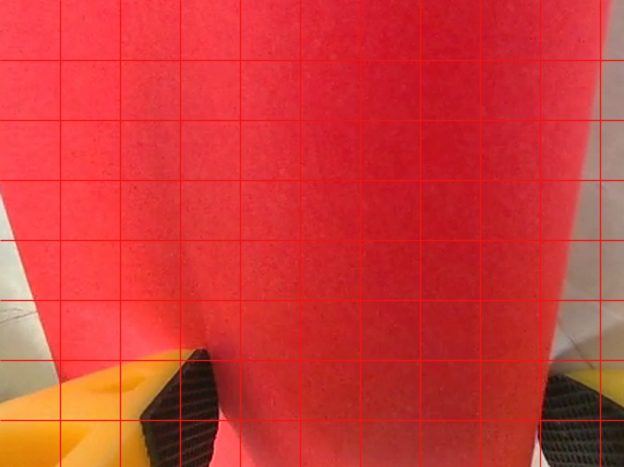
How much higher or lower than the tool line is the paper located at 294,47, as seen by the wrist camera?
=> up 2.0in
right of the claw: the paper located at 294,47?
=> no
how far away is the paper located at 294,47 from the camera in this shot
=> roughly 2.7in
